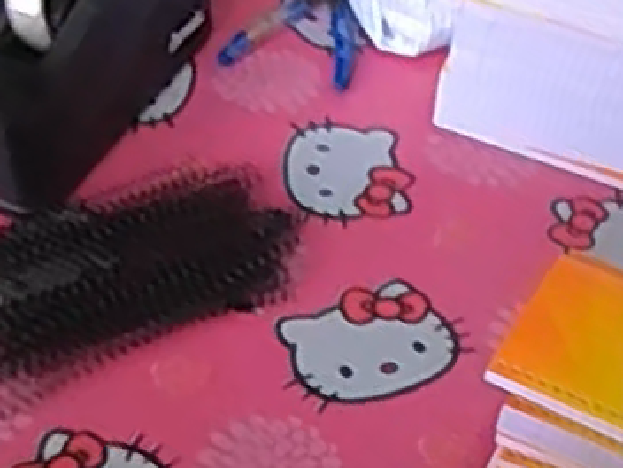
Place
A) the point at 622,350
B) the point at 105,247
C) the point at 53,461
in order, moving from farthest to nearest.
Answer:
the point at 105,247, the point at 53,461, the point at 622,350

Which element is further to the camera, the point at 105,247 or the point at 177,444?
the point at 105,247

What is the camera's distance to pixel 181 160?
69.5 centimetres

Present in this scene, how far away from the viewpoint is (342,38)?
0.766m

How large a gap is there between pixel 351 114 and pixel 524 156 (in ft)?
0.367

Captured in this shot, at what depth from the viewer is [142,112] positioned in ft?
2.388

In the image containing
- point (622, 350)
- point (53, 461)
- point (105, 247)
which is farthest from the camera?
point (105, 247)

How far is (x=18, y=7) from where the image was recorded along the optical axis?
659 mm

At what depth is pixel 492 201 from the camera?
26.47 inches

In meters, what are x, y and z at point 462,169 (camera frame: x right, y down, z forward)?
(0.091, -0.039, 0.692)

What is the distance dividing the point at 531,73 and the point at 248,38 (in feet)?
0.692

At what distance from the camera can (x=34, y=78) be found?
2.109 ft

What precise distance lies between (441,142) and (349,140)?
56mm

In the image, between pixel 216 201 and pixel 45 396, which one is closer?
pixel 45 396

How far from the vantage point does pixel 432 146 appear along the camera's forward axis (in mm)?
708

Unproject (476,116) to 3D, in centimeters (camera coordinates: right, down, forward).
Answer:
(9.9, -7.0, 69.0)

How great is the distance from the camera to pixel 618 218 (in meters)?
0.657

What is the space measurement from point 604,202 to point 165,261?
0.252 m

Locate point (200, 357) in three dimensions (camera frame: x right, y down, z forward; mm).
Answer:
(-54, 61, 586)

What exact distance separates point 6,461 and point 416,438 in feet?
0.619

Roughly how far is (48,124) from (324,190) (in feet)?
0.508

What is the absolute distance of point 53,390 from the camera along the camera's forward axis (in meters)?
0.578

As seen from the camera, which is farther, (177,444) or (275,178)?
(275,178)
